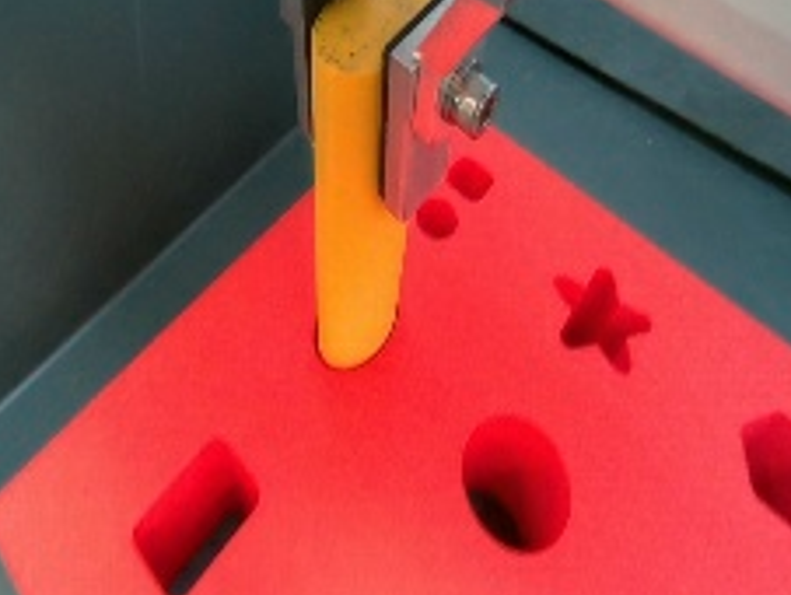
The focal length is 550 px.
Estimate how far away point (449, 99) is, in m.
0.114
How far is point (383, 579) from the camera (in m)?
0.159
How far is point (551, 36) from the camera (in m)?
0.371
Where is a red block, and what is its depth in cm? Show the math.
Position in the image: (288, 481)
Opposite edges: (78, 419), (761, 419)
Apparent size = 761 - 78 = 683 px
True size: about 23.4 cm
Depth = focal length * true size / apparent size = 550 * 23.4 / 683 = 18.8 cm
